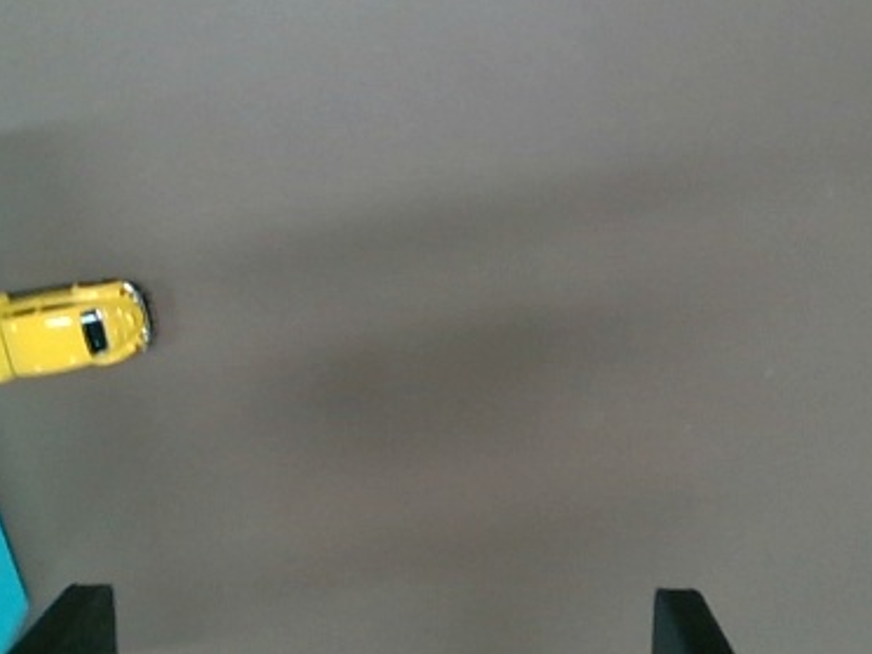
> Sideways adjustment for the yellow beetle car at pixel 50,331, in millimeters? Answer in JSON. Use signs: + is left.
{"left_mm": 206}
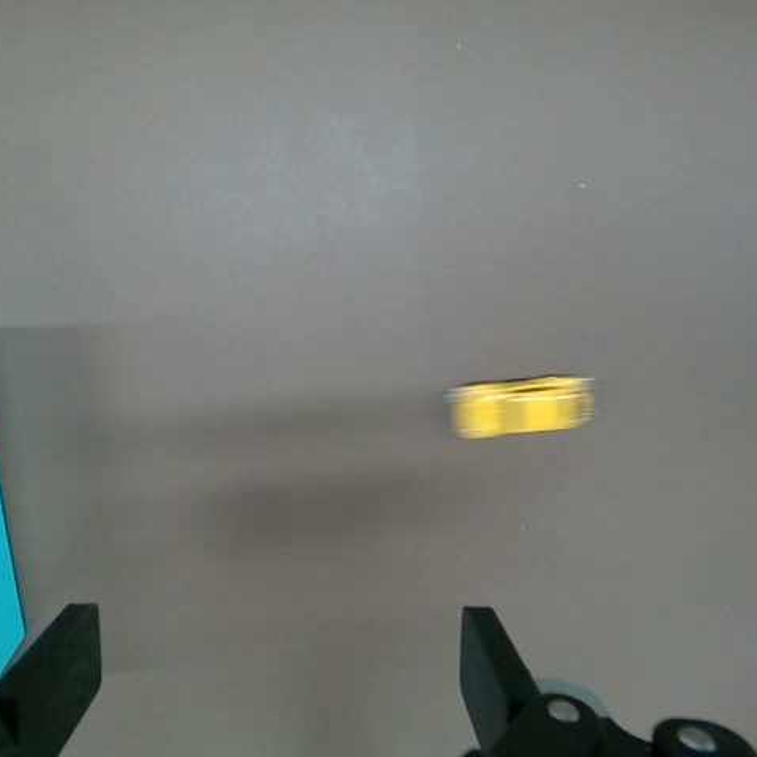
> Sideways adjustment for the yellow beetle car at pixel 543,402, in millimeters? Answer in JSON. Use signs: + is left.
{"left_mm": -203}
